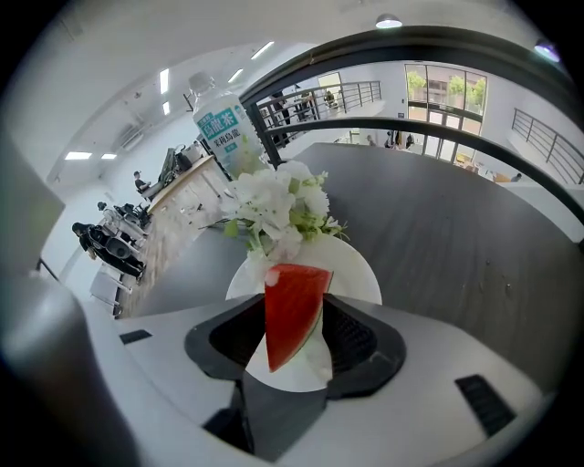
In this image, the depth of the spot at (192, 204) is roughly 2.51 metres.
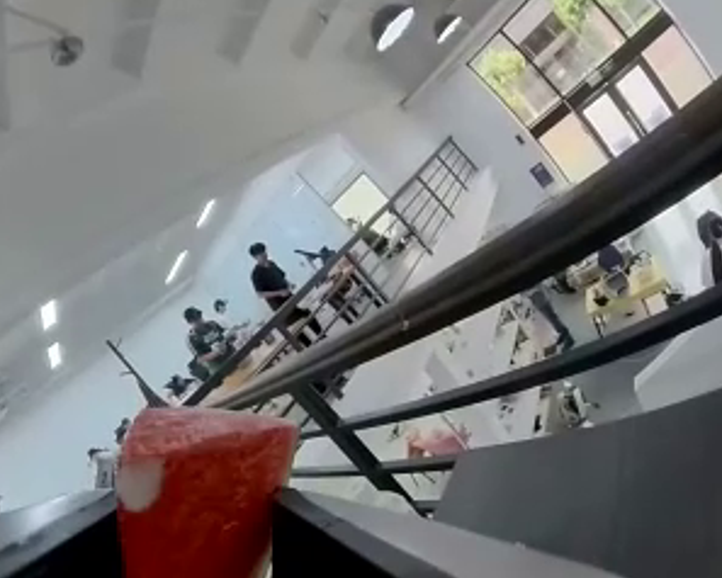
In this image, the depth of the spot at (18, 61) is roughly 1.50 metres.
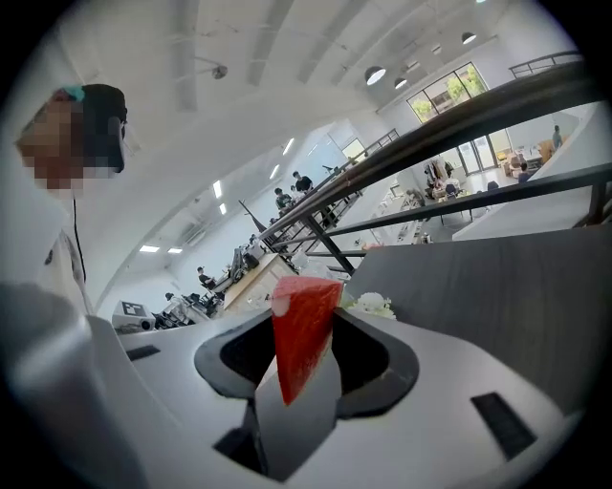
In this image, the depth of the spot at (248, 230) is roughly 6.79 metres.
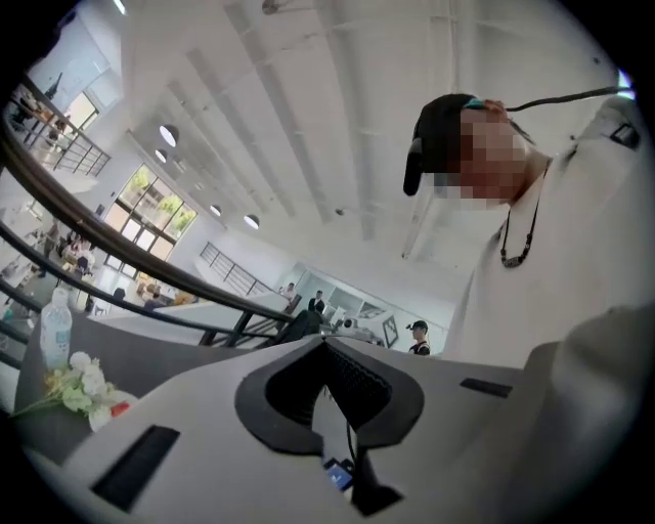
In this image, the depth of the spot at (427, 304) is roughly 3.26 metres.
